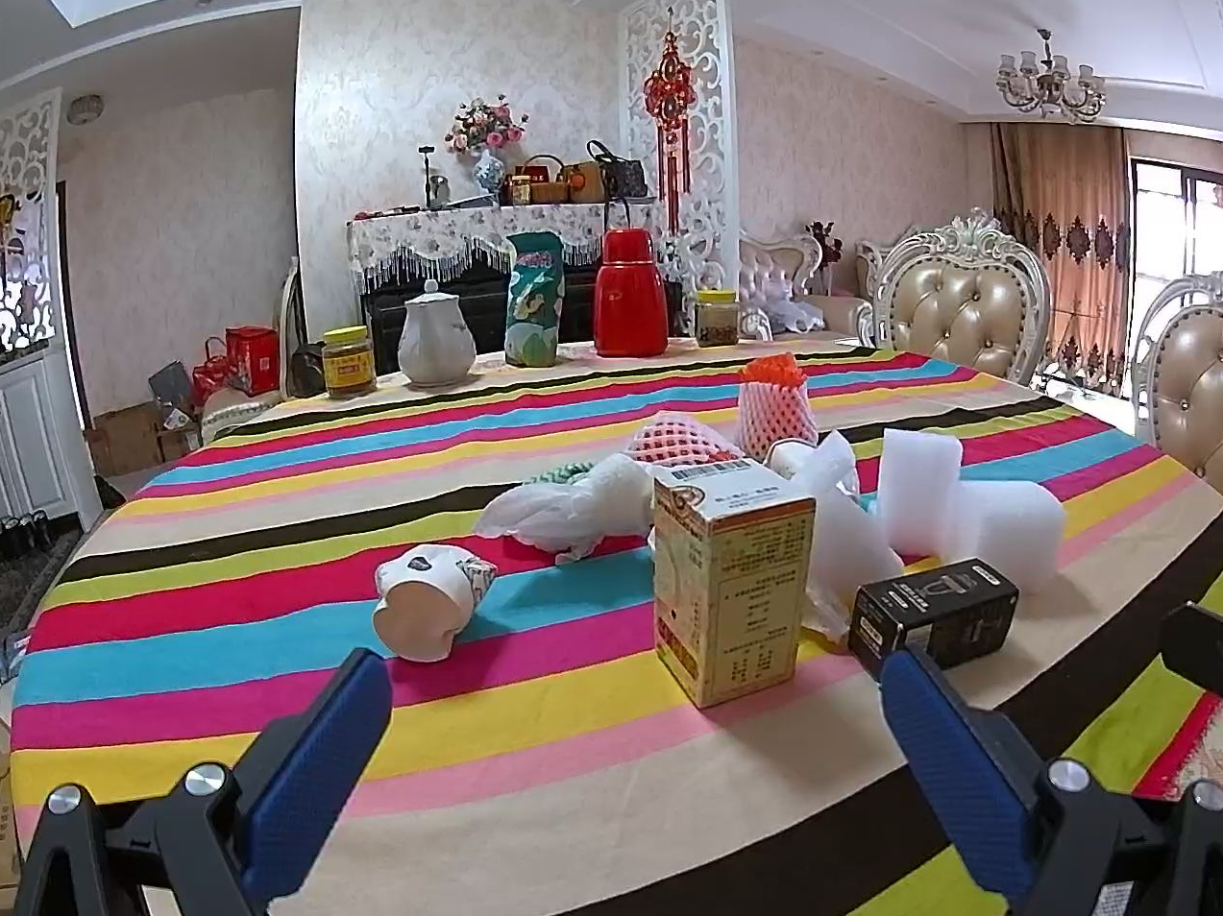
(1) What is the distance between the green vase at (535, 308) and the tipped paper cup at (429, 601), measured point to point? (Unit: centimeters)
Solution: 79.4
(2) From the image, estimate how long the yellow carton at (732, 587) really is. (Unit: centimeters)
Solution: 11.1
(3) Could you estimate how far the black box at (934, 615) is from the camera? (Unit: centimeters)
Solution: 24.7
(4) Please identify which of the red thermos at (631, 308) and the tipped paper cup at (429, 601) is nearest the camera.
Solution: tipped paper cup
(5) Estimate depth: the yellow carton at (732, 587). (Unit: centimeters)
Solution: 23.2
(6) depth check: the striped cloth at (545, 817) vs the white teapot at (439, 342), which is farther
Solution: white teapot
